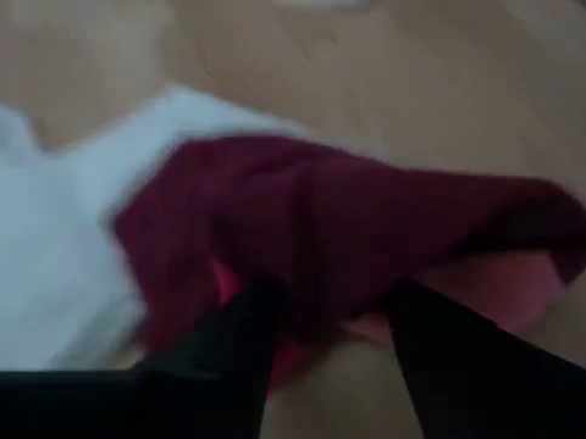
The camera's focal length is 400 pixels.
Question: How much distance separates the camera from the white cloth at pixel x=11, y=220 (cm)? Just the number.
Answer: 16.1

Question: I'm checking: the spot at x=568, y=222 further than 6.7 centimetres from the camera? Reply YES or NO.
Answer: YES

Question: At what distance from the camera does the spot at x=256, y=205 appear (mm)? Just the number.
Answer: 126

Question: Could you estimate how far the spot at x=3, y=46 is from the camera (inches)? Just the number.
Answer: 8.8

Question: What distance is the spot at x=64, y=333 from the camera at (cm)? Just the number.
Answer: 14.1

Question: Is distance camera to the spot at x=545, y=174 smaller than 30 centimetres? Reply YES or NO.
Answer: YES

